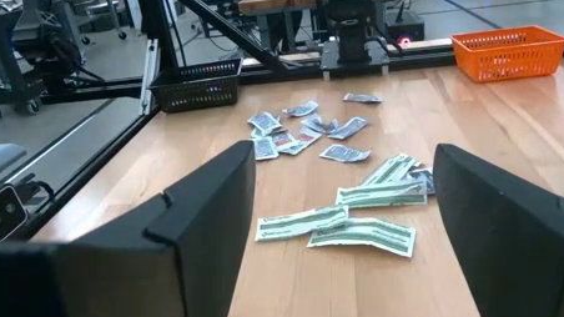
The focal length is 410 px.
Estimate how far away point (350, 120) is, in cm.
57.2
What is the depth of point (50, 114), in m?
2.777
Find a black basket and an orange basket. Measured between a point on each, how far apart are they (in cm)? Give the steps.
Black basket: at (192, 87), depth ≈ 67.7 cm
Orange basket: at (509, 53), depth ≈ 62.8 cm
Offset in the image plane ≈ 50.8 cm
Depth offset = 67.7 - 62.8 = 4.9 cm
Straight-line distance = √(offset in the image plane² + depth offset²) = √(50.8² + 4.9²) = 51.0 cm
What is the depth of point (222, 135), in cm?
58.0
